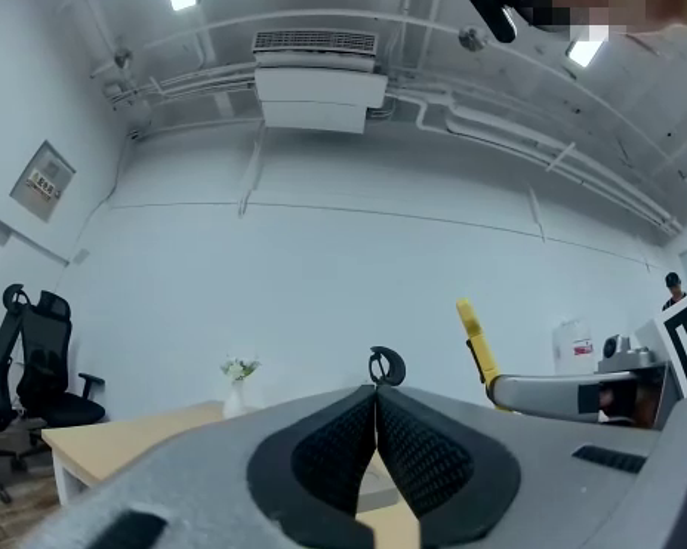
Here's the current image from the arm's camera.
How far away does the surface at <495, 193> sit from the point where this was shot? About 5.8 ft.
How far away does the surface at <364, 326> sit from the point where this was shot? About 4.4 ft.
How far away does the surface at <295, 71> sit from the point where this was shot? About 4.3 ft.
How far away does the surface at <476, 215> sit from the point where this was shot? About 5.5 ft.
How far away does the surface at <202, 125> sit from the point where this was shot? About 6.3 ft.
